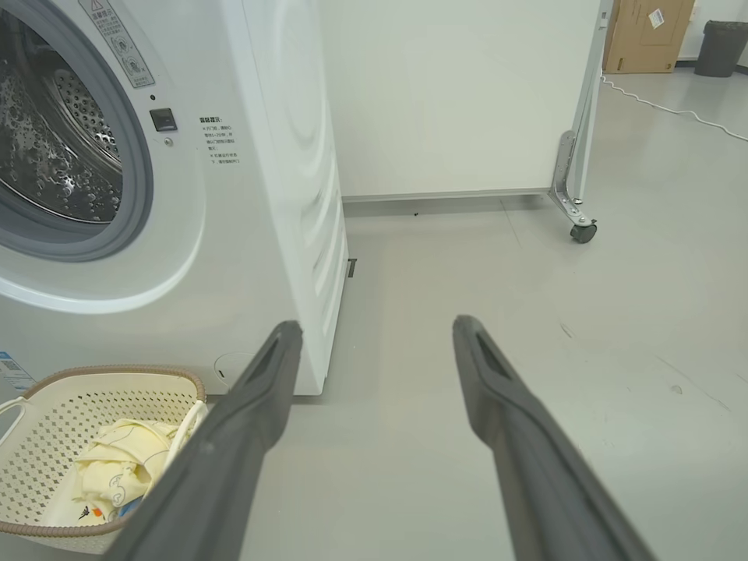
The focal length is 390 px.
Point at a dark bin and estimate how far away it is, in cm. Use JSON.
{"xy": [726, 47], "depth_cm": 223.7}
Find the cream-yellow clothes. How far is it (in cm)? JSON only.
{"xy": [114, 468], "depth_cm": 47.0}
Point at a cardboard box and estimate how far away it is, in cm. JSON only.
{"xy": [648, 35], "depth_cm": 227.6}
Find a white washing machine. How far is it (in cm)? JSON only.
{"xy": [248, 256], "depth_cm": 45.5}
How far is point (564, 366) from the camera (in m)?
0.667
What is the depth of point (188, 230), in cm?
45.3
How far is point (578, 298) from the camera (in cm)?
79.9
